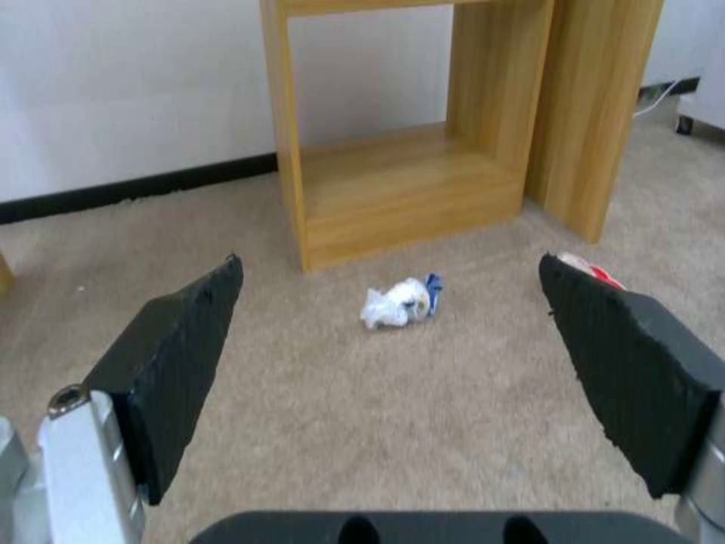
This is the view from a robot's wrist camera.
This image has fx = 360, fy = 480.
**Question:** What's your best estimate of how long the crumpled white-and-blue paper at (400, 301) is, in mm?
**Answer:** 166 mm

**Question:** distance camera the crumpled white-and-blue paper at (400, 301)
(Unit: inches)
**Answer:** 26.3 in

